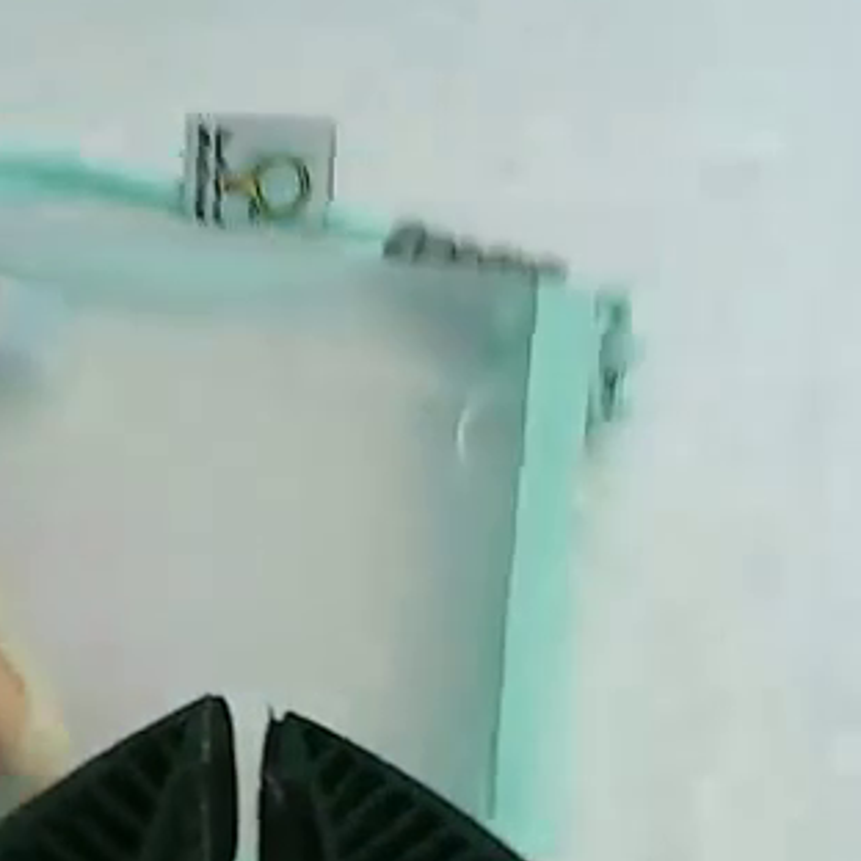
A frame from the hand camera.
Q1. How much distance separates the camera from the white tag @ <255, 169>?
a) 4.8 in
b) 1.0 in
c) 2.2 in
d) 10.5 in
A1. d

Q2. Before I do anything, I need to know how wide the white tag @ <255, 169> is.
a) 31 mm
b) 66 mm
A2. a

